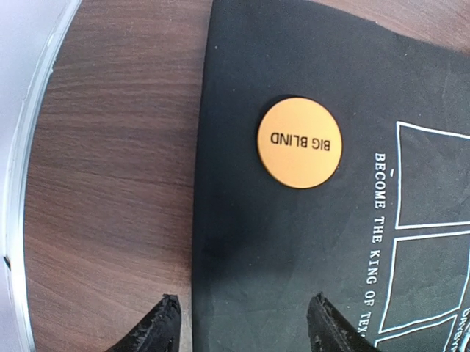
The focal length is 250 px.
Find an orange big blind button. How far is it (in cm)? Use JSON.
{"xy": [299, 135], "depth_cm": 13.0}
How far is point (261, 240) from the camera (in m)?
0.13
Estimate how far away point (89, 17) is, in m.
0.13
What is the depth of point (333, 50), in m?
0.14
